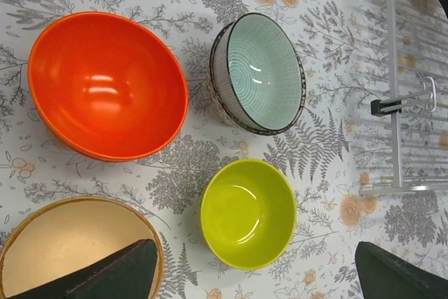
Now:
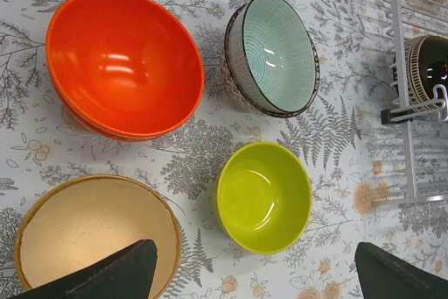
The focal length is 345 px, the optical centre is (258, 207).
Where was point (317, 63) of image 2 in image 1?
[303, 79]
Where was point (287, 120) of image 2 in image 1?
[273, 135]
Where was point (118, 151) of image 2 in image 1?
[103, 167]
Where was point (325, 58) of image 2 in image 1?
[313, 70]
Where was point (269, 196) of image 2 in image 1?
[255, 211]
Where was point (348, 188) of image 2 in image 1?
[335, 199]
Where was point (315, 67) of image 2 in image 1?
[301, 84]
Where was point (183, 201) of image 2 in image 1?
[168, 216]
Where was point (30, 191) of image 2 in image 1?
[14, 209]
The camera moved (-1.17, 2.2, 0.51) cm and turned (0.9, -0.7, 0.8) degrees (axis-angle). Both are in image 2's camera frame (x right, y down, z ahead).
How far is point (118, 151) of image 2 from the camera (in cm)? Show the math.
In image 1: (103, 167)
Lens distortion: small
With the camera's turn undone = (103, 167) rotated by (-0.9, 0.7, -0.8) degrees = (108, 175)
Shift in y = 175 - 151 = 24 px
Pixels from centre = 175 - 207 = -32 px
Depth = (focal length * move down - pixels from centre * move ahead) / shift = (345 * 2.2 - (-32) * 0.51) / 24 = (759 - (-16.32)) / 24 = 775.32 / 24 = 32.3 cm
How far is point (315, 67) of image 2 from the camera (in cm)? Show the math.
In image 1: (301, 84)
Lens distortion: small
With the camera's turn undone = (301, 84) rotated by (-0.9, 0.7, -0.8) degrees = (303, 89)
Shift in y = 89 - 67 = 22 px
Pixels from centre = 89 - 207 = -118 px
Depth = (focal length * move down - pixels from centre * move ahead) / shift = (345 * 2.2 - (-118) * 0.51) / 22 = (759 - (-60.18)) / 22 = 819.18 / 22 = 37.2 cm
